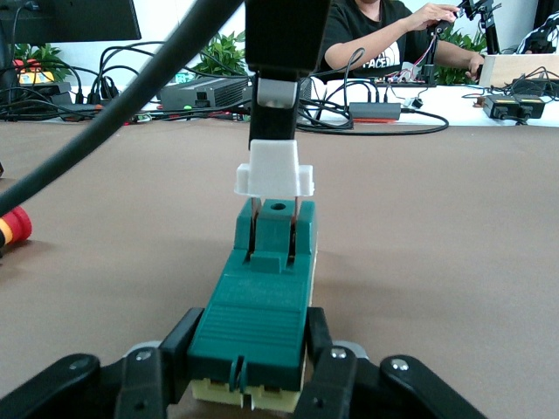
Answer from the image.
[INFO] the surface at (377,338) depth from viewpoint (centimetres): 17
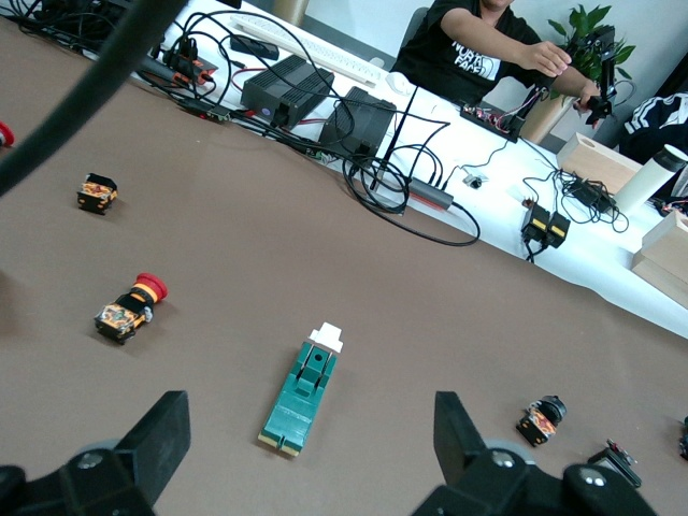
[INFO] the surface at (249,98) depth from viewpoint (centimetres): 84
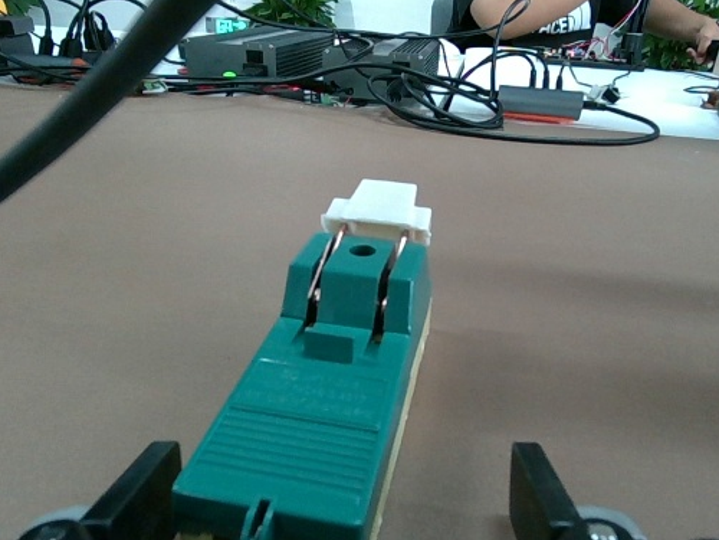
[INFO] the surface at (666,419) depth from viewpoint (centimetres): 18
